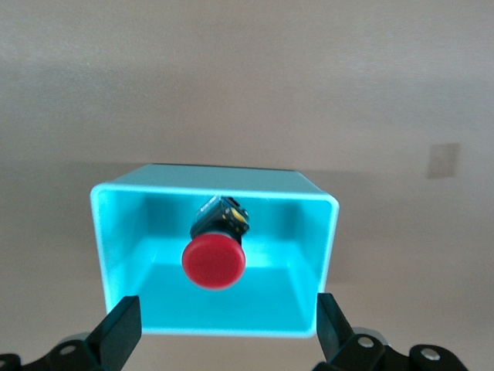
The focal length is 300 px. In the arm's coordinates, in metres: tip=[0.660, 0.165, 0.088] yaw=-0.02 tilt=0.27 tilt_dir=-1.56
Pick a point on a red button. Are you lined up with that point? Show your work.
Red button: at (213, 258)
Where the gripper would land: (231, 281)
Gap right in the picture ≈ -0.009 m
Gap up in the picture ≈ 0.017 m
Picture right, in the arm's axes = (cos(yaw), sin(yaw)) = (cos(-0.02), sin(-0.02)) = (1.000, -0.020)
Picture up, in the arm's axes = (-sin(yaw), cos(yaw)) = (0.020, 1.000)
Move = gap right * picture right + gap up * picture up = -0.009 * (1.000, -0.020) + 0.017 * (0.020, 1.000) = (-0.009, 0.017) m
New position = tip + move = (0.660, 0.165) + (-0.009, 0.017) = (0.651, 0.182) m
Distance to move = sqrt((-0.009)^2 + 0.017^2) = 0.019 m
Lined up (within 0.02 m)? 0.019 < 0.02, so yes
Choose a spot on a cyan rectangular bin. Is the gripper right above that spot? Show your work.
Cyan rectangular bin: at (144, 210)
Where the gripper would land: (231, 281)
Gap right in the picture ≈ -0.074 m
Gap up in the picture ≈ 0.015 m
Picture right, in the arm's axes = (cos(yaw), sin(yaw)) = (cos(-0.02), sin(-0.02)) = (1.000, -0.020)
Picture up, in the arm's axes = (-sin(yaw), cos(yaw)) = (0.020, 1.000)
Move = gap right * picture right + gap up * picture up = -0.074 * (1.000, -0.020) + 0.015 * (0.020, 1.000) = (-0.074, 0.016) m
New position = tip + move = (0.660, 0.165) + (-0.074, 0.016) = (0.586, 0.181) m
Distance to move = sqrt((-0.074)^2 + 0.016^2) = 0.076 m
Lined up (within 0.02 m)? 0.076 >= 0.02, so no
